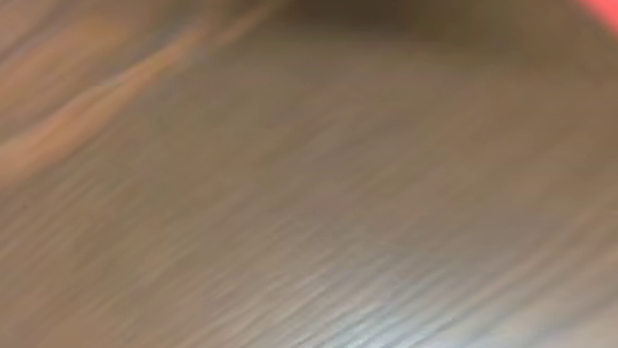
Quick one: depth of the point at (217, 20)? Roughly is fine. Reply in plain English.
Maybe 10 inches.
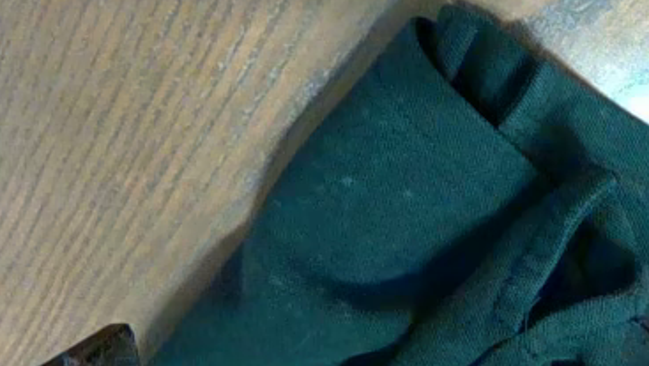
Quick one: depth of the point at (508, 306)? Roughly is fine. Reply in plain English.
Maybe 6 inches.
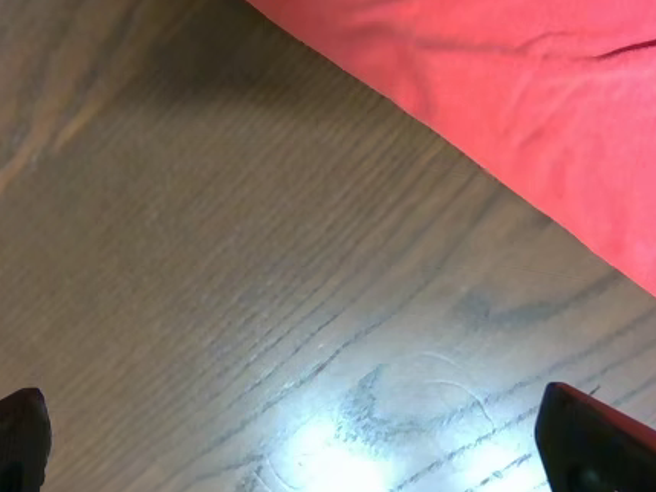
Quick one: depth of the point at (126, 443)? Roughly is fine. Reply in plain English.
Maybe 10 inches.
